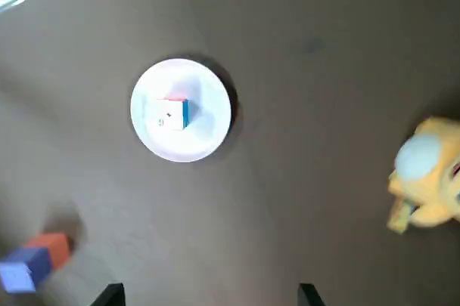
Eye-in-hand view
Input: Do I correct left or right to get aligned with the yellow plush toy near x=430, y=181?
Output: It's right for the yellow plush toy near x=430, y=181.
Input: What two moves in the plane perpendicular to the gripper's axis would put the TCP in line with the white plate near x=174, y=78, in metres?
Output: You'd move 0.092 m to the left and 0.195 m up.
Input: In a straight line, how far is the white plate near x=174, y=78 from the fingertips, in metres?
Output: roughly 0.441 m
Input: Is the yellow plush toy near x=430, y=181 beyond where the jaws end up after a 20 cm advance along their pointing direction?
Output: yes
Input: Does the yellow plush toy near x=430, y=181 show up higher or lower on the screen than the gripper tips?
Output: The yellow plush toy near x=430, y=181 is higher in the photo.
